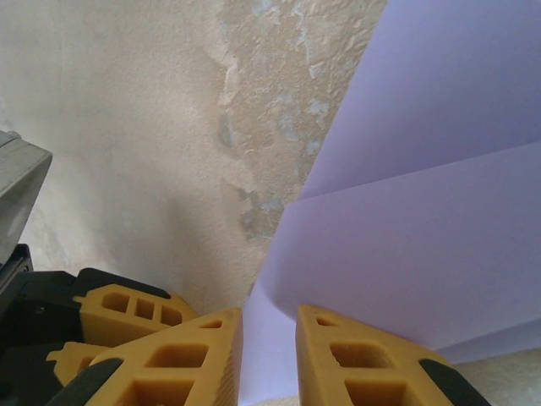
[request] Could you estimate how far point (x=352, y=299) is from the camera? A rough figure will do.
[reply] Around 8 cm.
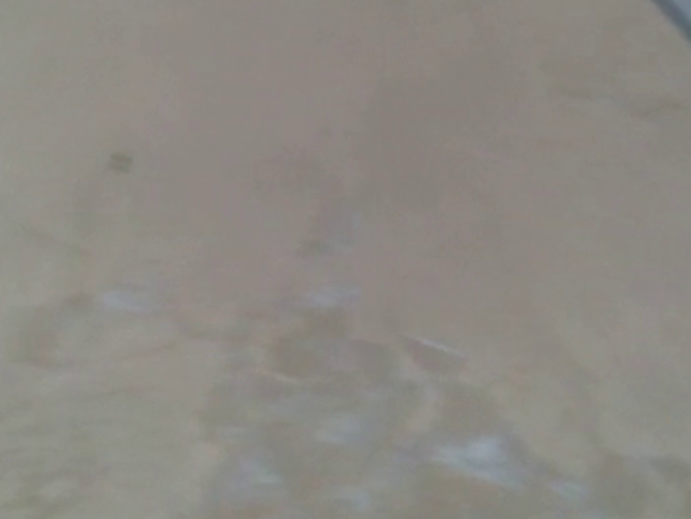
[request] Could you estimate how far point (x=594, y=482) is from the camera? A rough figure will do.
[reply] Around 25 cm.
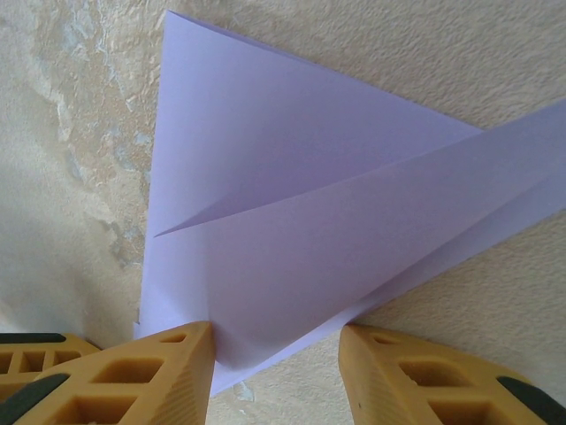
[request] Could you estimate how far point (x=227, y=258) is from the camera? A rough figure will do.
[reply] Around 9 cm.
